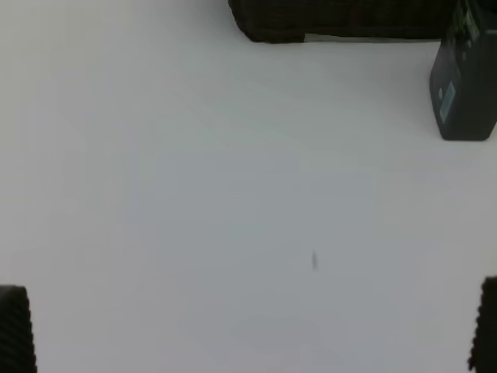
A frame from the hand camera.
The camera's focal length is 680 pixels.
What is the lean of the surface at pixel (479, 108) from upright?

Around 4 deg

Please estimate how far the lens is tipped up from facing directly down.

Around 36 deg

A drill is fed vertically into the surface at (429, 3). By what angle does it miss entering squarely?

Around 79 deg

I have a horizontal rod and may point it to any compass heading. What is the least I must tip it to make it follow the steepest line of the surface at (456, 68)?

Around 89 deg

